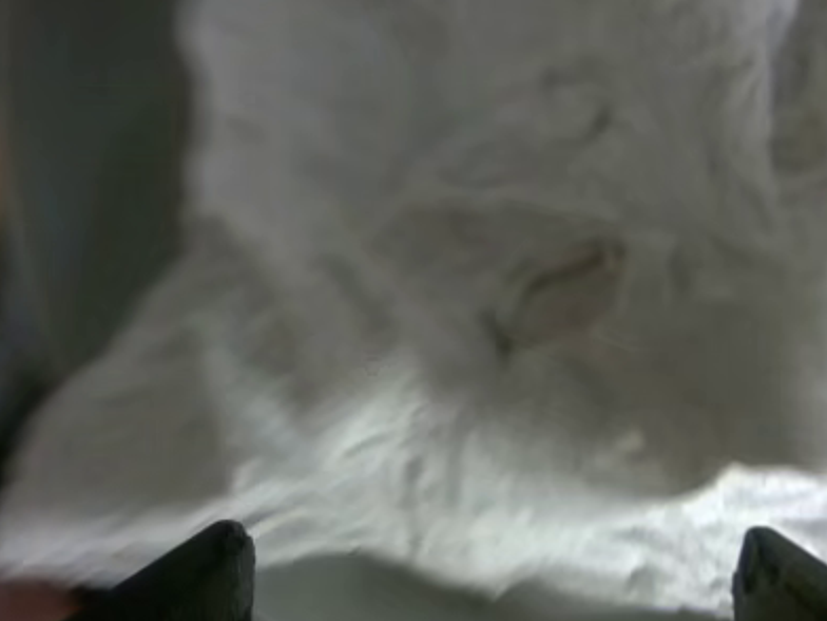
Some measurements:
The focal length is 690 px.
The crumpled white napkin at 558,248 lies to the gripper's right.
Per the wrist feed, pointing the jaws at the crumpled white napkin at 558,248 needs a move up.
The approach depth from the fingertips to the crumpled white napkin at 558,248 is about 2.5 centimetres.
